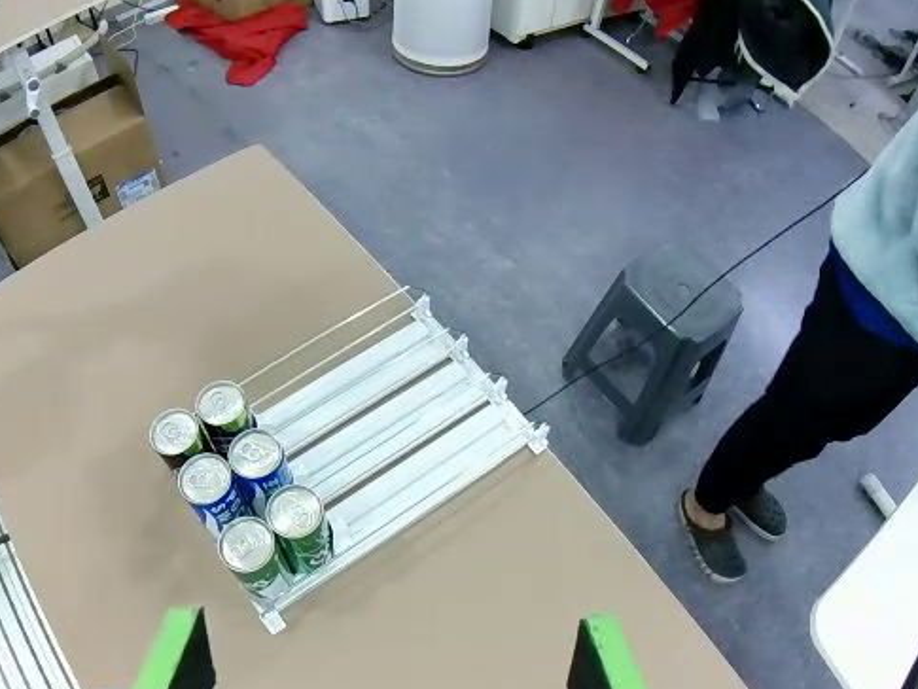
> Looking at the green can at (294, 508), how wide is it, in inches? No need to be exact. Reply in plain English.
Measured across, the green can at (294, 508) comes to 2 inches.
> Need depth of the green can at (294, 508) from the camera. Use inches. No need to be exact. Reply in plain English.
Seen from the camera, the green can at (294, 508) lies at a depth of 24 inches.
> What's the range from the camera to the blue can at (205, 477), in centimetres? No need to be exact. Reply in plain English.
The blue can at (205, 477) is at a depth of 62 centimetres.
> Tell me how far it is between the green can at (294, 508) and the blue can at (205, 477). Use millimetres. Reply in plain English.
Measured point to point, the green can at (294, 508) and the blue can at (205, 477) are 90 millimetres apart.
